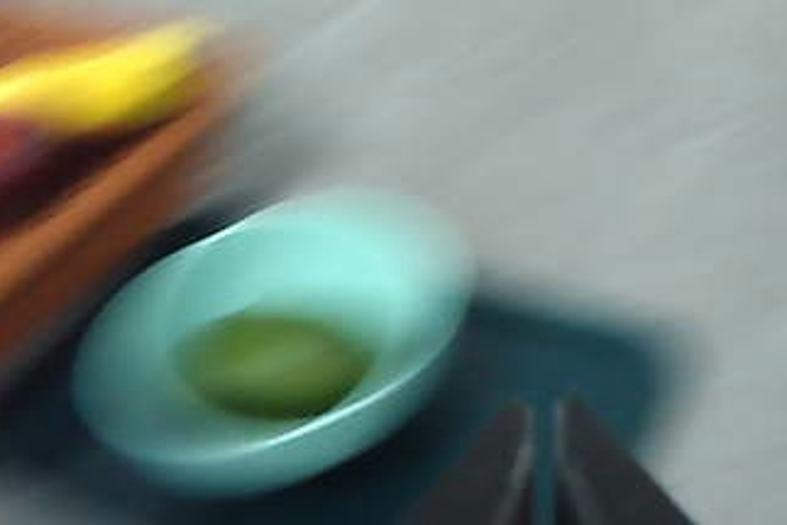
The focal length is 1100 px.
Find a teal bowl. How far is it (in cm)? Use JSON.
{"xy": [367, 262], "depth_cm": 46.0}
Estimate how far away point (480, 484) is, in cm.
10.0
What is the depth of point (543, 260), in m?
0.51
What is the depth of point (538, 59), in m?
0.64
